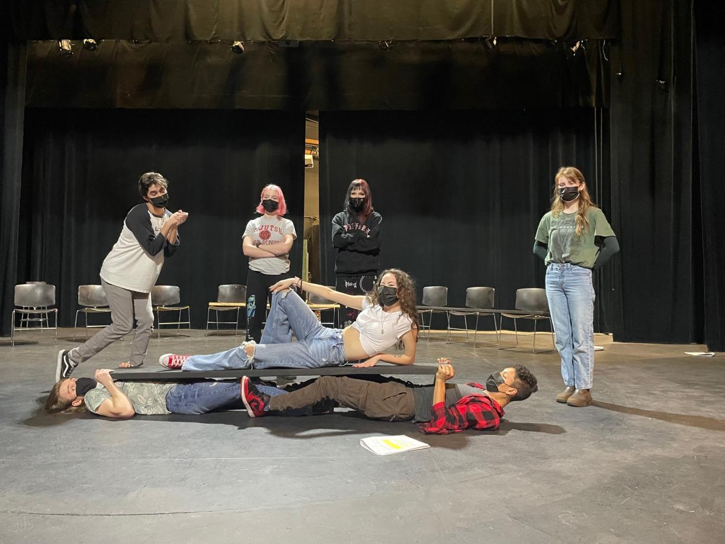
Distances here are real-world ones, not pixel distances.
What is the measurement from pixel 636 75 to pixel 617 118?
55 cm

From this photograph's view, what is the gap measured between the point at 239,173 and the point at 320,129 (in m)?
1.49

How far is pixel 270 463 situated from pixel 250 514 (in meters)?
0.55

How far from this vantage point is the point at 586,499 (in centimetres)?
210

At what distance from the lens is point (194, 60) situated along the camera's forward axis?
336 inches

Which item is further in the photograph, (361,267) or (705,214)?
(705,214)

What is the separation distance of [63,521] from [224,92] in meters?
7.54

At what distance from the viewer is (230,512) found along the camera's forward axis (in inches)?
76.6

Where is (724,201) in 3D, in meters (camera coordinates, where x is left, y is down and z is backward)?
(-4.11, -0.80, -6.61)

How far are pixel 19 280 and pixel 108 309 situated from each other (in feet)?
7.58

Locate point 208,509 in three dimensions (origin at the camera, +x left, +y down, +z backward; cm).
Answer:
(52, 80, -196)

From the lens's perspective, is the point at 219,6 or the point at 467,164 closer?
the point at 219,6

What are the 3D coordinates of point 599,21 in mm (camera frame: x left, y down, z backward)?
(-2854, -3026, -7027)

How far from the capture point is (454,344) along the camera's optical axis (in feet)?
23.5

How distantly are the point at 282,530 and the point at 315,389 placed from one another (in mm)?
1299

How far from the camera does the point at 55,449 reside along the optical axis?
8.75ft

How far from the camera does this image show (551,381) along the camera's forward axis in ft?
15.1

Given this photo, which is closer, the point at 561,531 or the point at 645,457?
the point at 561,531

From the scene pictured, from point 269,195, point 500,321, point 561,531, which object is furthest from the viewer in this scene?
point 500,321

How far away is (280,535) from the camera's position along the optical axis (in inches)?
70.2

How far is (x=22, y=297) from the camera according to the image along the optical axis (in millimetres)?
6973

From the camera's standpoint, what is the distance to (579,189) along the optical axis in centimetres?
369

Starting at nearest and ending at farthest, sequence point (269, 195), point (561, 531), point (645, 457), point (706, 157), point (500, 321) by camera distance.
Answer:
point (561, 531)
point (645, 457)
point (269, 195)
point (706, 157)
point (500, 321)
